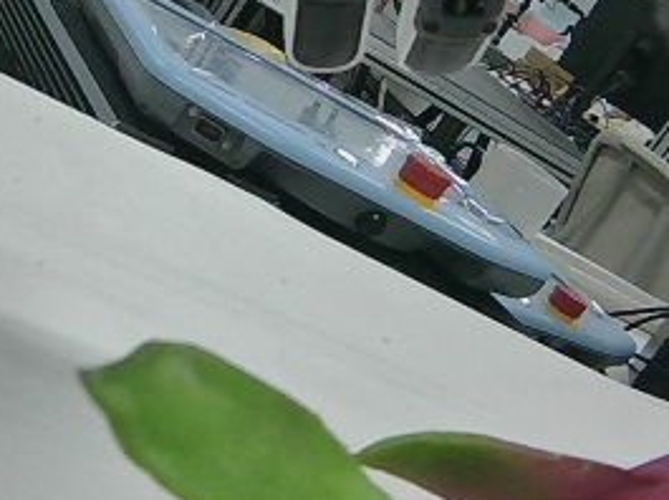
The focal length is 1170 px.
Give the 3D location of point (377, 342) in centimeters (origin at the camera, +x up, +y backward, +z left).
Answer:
(-3.6, -47.9, -1.7)

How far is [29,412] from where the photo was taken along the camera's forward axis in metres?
0.277

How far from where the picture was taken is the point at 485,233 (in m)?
0.714

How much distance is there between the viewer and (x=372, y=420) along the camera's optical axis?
40.5 cm

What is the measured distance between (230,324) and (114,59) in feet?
0.961

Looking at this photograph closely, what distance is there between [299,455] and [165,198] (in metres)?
0.331

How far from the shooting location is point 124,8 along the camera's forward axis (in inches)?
26.34

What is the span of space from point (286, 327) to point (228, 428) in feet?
0.933

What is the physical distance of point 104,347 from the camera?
1.072 ft

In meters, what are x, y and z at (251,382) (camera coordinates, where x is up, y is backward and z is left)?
(-0.016, -0.149, 0.011)

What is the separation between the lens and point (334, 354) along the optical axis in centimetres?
43.7

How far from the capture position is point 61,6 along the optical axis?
716mm

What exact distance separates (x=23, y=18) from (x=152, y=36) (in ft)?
0.403

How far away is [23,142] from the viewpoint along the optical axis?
1.374ft

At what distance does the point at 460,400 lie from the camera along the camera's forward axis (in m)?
0.480

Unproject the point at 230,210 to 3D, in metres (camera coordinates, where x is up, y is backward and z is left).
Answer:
(0.017, -0.500, 0.044)

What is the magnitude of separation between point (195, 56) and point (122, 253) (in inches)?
11.88
